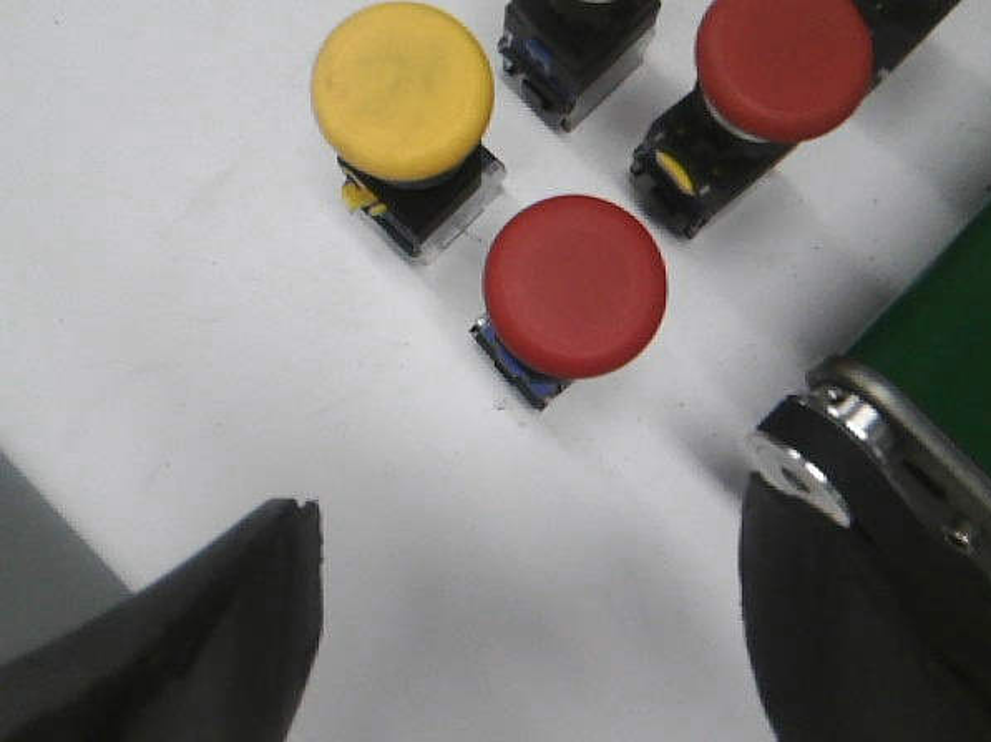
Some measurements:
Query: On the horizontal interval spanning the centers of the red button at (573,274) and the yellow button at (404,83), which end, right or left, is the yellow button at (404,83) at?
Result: left
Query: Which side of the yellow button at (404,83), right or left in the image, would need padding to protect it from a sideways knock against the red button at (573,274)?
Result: right
